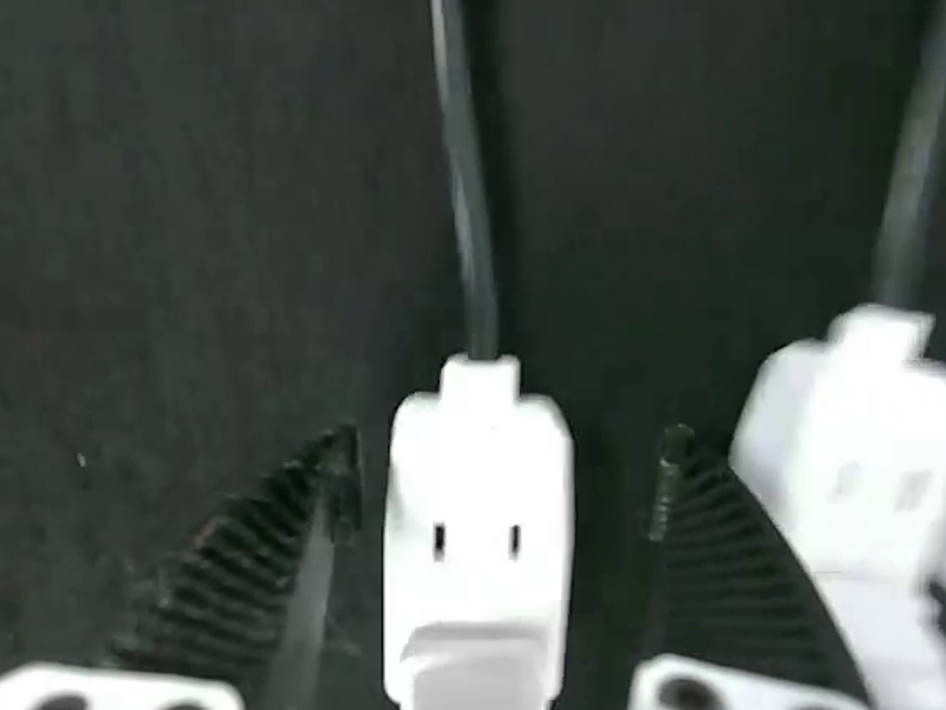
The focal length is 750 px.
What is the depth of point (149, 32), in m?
0.11
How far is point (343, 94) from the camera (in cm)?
11.7
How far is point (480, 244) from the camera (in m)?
0.12
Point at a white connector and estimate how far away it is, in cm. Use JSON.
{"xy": [480, 505], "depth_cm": 11.5}
